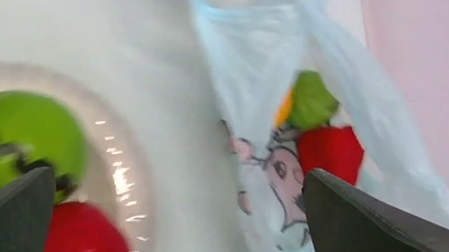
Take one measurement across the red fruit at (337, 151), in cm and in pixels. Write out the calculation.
Actual size ≈ 7.9 cm
Endpoints: (299, 141), (363, 158)
Size in the image = √((363 − 299)² + (158 − 141)²) = 66 px
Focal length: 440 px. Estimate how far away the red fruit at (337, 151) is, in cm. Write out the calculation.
Depth = focal length × actual size / size in the image = 440 × 7.9 / 66 = 52.7 cm
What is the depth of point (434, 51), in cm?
69.1
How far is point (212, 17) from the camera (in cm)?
31.7
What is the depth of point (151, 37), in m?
0.44
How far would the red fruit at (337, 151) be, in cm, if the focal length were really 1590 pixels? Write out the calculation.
Depth = focal length × actual size / size in the image = 1590 × 7.9 / 66 = 190.3 cm
